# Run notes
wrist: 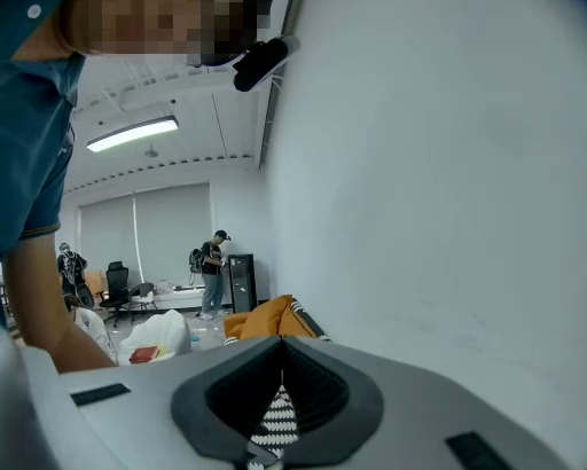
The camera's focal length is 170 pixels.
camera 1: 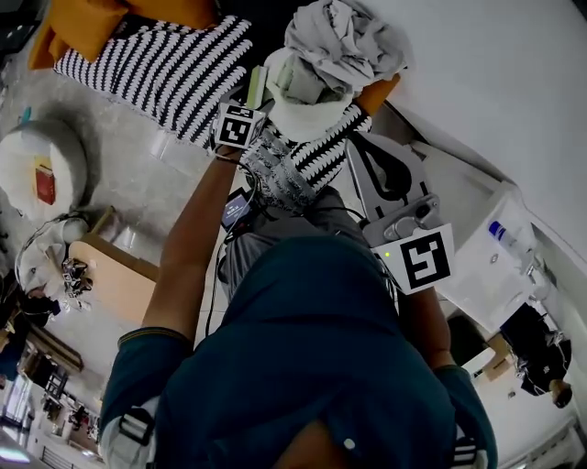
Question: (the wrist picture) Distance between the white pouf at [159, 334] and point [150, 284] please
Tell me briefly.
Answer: I get 1.69 m.

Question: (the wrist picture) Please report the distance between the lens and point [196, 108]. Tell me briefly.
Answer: Close to 1.69 m.

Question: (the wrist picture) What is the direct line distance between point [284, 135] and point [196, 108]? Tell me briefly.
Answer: About 1.23 m.

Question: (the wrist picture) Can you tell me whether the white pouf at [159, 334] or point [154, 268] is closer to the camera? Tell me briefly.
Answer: I'd say the white pouf at [159, 334].

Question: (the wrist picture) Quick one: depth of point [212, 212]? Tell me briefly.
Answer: It's 3.03 m away.

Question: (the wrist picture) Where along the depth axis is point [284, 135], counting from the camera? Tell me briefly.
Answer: That's 1.53 m.

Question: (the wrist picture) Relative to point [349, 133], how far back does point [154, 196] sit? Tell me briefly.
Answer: 2.28 m, approximately.

